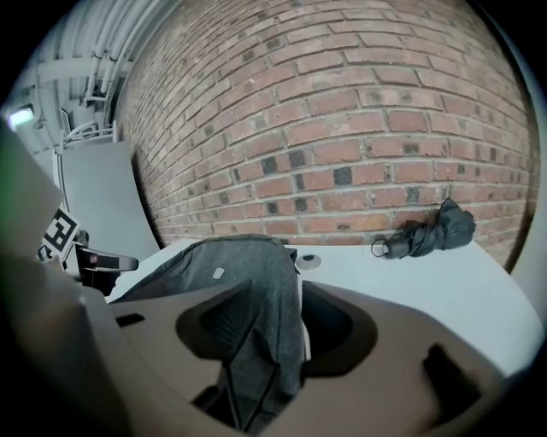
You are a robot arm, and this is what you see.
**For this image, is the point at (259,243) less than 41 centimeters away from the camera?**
yes

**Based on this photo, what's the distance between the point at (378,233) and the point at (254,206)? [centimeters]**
About 36 centimeters, straight-line.

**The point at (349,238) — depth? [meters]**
The depth is 0.32 meters.

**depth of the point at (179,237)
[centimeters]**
Roughly 69 centimeters.

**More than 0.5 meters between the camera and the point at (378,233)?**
no

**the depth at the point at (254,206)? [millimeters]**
About 396 millimeters from the camera.

